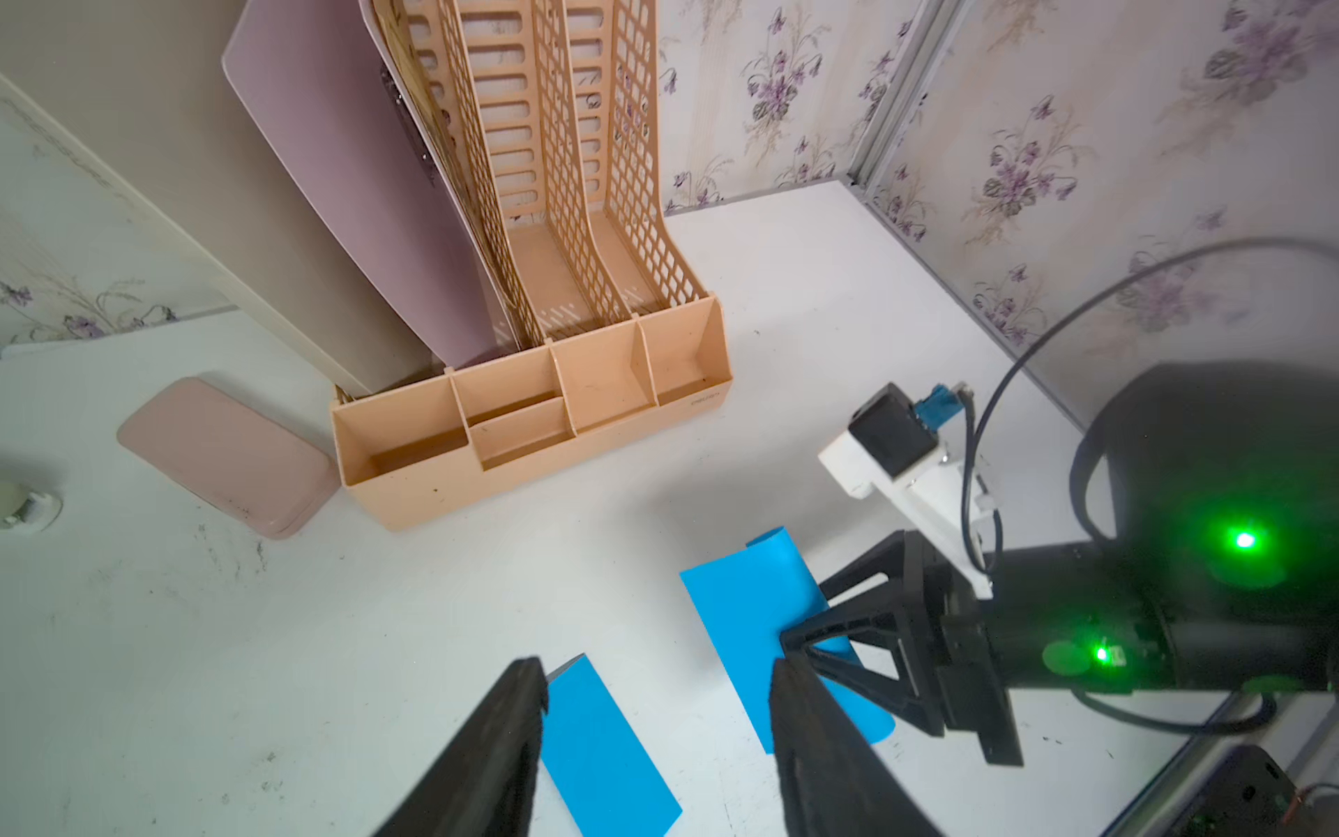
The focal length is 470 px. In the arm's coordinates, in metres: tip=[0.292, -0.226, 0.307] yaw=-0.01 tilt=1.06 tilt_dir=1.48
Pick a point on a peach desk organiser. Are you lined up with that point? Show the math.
Peach desk organiser: at (537, 435)
Where the gripper would land if it went straight down: (604, 725)
Offset right in the picture ≈ -0.073 m
Offset up in the picture ≈ 0.200 m
Picture right, in the arm's axes = (cos(yaw), sin(yaw)) = (cos(-0.01), sin(-0.01)) = (1.000, -0.010)
Picture up, in the arm's axes = (-sin(yaw), cos(yaw)) = (0.010, 1.000)
Move = offset right × picture right + offset up × picture up = -0.073 × (1.000, -0.010) + 0.200 × (0.010, 1.000) = (-0.071, 0.201) m
New position = tip + move = (0.292, -0.226) + (-0.071, 0.201) = (0.221, -0.025) m
Distance to move = √((-0.071)² + 0.201²) = 0.213 m
Lined up (within 0.02 m)? 0.213 ≥ 0.02, so no
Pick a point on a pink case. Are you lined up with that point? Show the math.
Pink case: at (226, 456)
Where the gripper would land if it went straight down: (604, 725)
Offset right in the picture ≈ -0.312 m
Offset up in the picture ≈ 0.167 m
Picture right, in the arm's axes = (cos(yaw), sin(yaw)) = (cos(-0.01), sin(-0.01)) = (1.000, -0.010)
Picture up, in the arm's axes = (-sin(yaw), cos(yaw)) = (0.010, 1.000)
Move = offset right × picture right + offset up × picture up = -0.312 × (1.000, -0.010) + 0.167 × (0.010, 1.000) = (-0.310, 0.170) m
New position = tip + move = (0.292, -0.226) + (-0.310, 0.170) = (-0.018, -0.056) m
Distance to move = √((-0.310)² + 0.170²) = 0.354 m
Lined up (within 0.02 m)? 0.354 ≥ 0.02, so no
